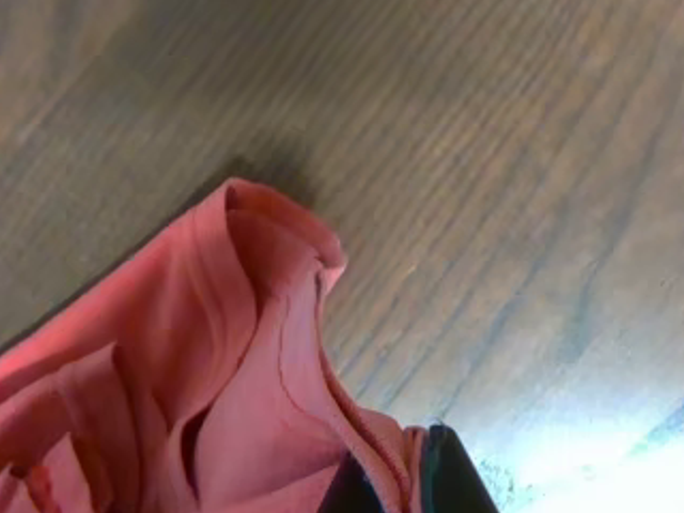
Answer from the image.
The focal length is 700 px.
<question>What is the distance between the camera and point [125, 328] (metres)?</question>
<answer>0.227 metres.</answer>
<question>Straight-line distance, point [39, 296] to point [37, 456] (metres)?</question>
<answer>0.052 metres.</answer>
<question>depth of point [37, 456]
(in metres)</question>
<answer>0.235 metres.</answer>
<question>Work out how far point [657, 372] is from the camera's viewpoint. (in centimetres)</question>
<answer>21.3 centimetres.</answer>
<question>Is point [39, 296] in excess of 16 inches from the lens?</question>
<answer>No.</answer>
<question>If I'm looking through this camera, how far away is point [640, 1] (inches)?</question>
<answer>8.1 inches.</answer>
